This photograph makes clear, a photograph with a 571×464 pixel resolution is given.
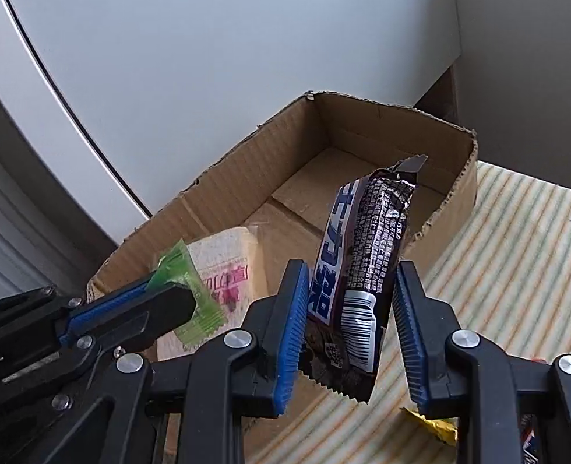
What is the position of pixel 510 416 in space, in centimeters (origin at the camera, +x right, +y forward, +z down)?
(3.9, 5.1, 3.7)

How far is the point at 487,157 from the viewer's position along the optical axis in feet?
2.357

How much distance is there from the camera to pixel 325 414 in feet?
0.628

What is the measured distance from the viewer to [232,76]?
0.313 m

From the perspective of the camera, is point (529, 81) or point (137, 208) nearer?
point (137, 208)

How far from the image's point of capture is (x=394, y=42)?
44.2 centimetres

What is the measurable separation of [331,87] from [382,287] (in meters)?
0.353

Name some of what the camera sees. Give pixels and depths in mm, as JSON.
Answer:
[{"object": "chocolate bar", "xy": [365, 253], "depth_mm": 108}]

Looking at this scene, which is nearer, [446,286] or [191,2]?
[446,286]

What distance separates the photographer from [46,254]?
1.238ft

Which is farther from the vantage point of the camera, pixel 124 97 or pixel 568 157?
pixel 568 157

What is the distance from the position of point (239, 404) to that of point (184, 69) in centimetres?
28.1

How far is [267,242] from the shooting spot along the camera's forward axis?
0.286 meters

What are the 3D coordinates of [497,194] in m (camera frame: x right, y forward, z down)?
(0.155, 0.230, -0.024)

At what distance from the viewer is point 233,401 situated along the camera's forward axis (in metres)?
0.072

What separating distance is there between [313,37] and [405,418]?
366 mm

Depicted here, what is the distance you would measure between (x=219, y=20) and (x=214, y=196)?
15.6 cm

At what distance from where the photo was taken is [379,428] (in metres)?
0.175
